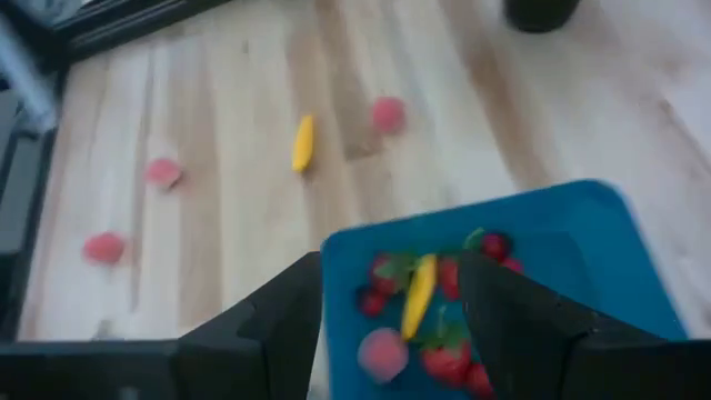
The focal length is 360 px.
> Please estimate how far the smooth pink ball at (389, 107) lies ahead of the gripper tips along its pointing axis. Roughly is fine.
About 9 inches along the axis.
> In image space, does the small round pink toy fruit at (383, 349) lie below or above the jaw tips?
In the photo, the small round pink toy fruit at (383, 349) is below the jaw tips.
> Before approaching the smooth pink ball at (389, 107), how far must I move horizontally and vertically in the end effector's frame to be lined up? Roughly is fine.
You'd move 1 inch to the right and 1 inch up.
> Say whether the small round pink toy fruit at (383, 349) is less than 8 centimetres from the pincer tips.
No
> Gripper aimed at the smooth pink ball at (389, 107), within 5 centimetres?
Yes
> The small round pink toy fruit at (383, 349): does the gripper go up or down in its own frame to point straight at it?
It's down in the gripper's frame.
